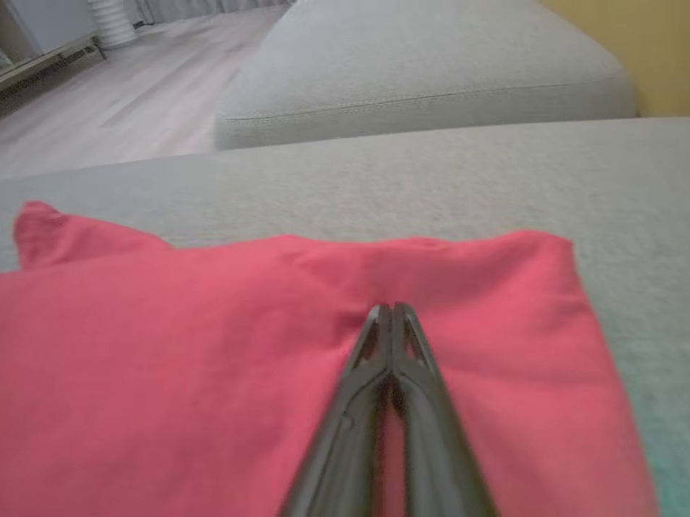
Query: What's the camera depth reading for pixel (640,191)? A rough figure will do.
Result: 168mm
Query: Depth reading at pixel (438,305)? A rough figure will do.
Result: 109mm
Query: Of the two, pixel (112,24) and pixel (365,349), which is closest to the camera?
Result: pixel (365,349)
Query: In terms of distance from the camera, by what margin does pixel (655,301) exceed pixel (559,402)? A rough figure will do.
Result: 36mm
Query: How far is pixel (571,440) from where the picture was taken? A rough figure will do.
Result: 73mm
